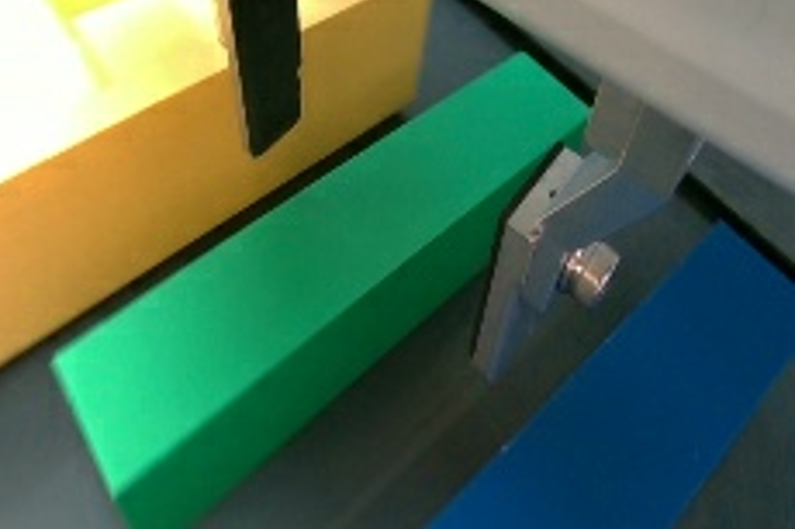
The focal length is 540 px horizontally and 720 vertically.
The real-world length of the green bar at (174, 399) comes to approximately nineteen centimetres.
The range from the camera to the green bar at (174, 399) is fourteen centimetres.
